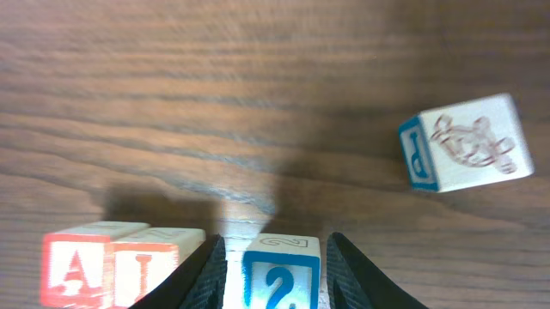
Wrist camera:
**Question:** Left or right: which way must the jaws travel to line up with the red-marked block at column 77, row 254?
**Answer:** left

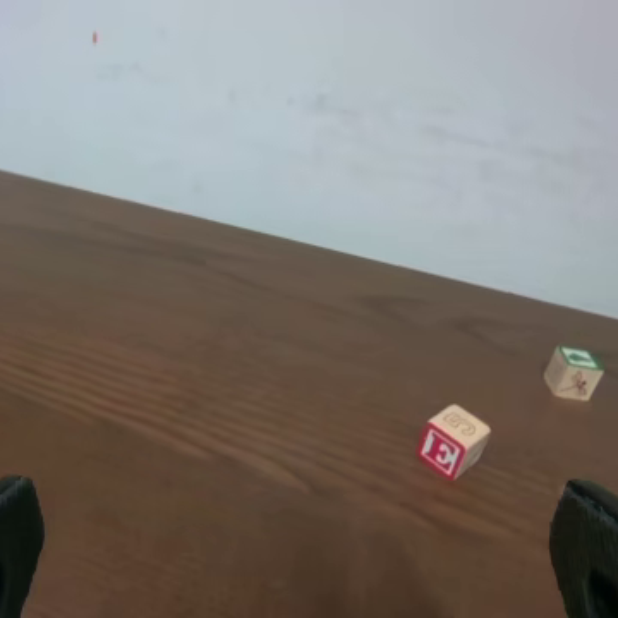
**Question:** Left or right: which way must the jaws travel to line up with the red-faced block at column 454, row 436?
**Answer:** right

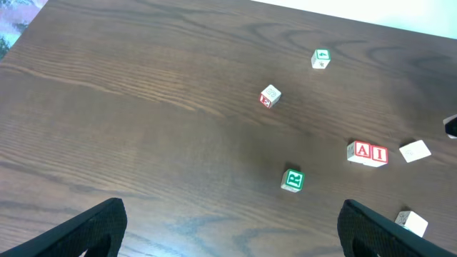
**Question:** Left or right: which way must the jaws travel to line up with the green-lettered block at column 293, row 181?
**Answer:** right

